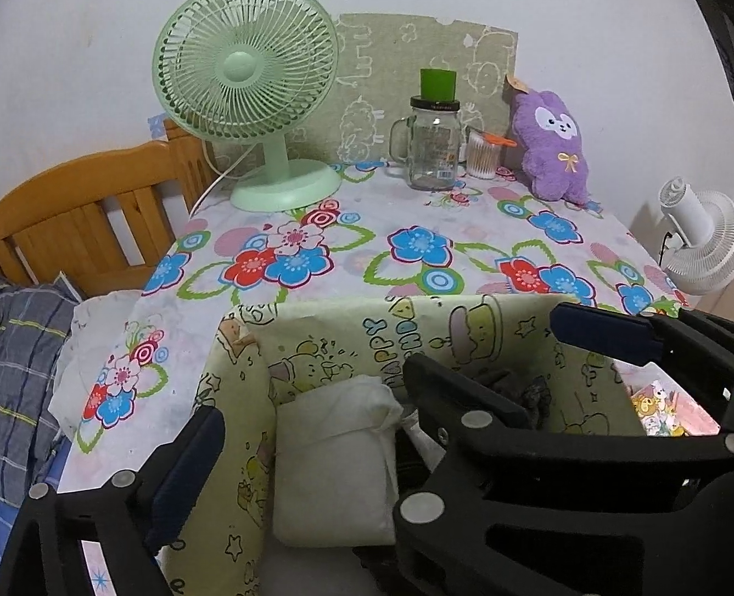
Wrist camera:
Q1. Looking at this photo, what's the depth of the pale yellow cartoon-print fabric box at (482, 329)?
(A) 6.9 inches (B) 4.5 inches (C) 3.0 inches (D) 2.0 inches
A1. A

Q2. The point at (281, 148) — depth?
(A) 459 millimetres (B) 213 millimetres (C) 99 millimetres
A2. A

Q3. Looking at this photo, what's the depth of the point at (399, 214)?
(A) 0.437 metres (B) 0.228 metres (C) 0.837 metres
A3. A

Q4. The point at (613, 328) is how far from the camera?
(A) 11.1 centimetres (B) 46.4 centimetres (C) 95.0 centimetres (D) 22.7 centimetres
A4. A

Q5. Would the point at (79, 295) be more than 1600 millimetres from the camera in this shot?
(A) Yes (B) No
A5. B

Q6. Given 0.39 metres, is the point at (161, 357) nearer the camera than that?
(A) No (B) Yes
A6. B

